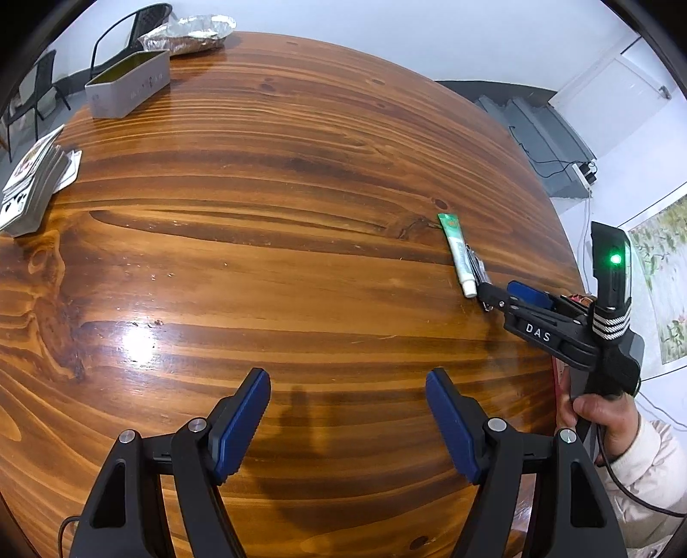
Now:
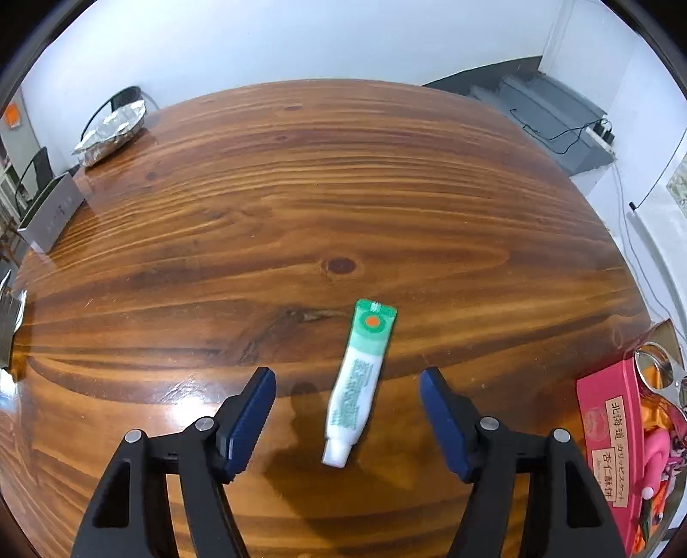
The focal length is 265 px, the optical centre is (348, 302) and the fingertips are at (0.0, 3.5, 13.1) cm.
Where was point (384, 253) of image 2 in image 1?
[458, 205]
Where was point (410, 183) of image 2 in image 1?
[464, 170]
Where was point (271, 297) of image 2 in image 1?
[409, 207]
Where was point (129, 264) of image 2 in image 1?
[278, 148]
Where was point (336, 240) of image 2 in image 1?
[435, 189]
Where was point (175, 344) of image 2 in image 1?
[348, 216]
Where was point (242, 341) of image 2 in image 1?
[398, 227]
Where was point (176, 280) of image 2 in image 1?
[338, 175]
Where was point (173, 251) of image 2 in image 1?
[328, 154]
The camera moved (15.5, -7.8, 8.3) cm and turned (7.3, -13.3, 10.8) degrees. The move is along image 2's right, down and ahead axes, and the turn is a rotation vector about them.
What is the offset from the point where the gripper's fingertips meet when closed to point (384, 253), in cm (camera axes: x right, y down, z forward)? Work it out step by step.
Match in image 1: (458, 205)
Lens distortion: too large to triangulate
Depth by eye ≈ 18.8 cm
Right of the camera = (x - centre x) * depth / focal length = (384 - 348) * 18.8 / 265 = 2.6 cm
Down from the camera = (y - centre y) * depth / focal length = (253 - 302) * 18.8 / 265 = -3.5 cm
Offset = (right, down, depth) - fingertips = (2.6, -3.5, 18.8) - (0.0, 3.5, 13.1) = (2.6, -7.0, 5.7) cm
Between the fingers? no
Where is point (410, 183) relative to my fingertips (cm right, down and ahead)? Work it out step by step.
Match in image 1: (464, 170)
Lens distortion: too large to triangulate
Depth by eye ≈ 23.2 cm
Right of the camera ≈ 6.0 cm
Down from the camera ≈ -11.4 cm
Offset = (right, down, depth) - fingertips = (6.0, -11.4, 23.2) - (0.0, 3.5, 13.1) = (6.0, -14.9, 10.1) cm
Between the fingers? no
